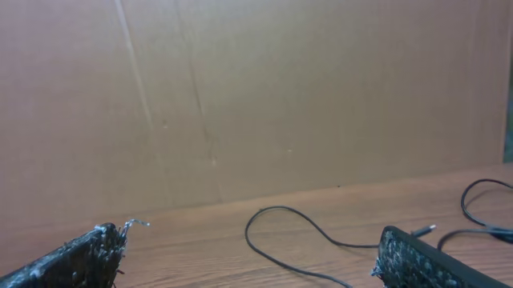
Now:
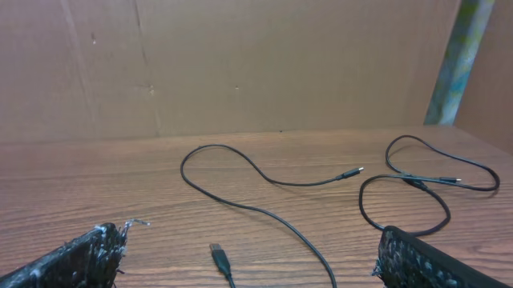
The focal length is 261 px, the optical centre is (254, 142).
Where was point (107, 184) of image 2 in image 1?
[181, 253]
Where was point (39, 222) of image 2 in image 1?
out of view
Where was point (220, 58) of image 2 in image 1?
[272, 125]
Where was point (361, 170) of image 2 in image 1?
[432, 228]
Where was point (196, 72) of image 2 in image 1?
[251, 140]
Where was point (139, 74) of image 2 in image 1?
[202, 148]
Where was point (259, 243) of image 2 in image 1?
out of view
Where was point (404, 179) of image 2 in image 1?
[491, 234]
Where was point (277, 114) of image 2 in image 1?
[333, 169]
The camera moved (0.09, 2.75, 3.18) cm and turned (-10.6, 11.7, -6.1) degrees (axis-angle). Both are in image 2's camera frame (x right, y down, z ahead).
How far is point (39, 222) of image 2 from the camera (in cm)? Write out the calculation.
Same point in image 1: out of view, so can't triangulate
Depth ≈ 37.0 cm
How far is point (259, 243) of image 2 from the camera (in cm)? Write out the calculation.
Same point in image 1: out of view, so can't triangulate
Depth ≈ 32.8 cm
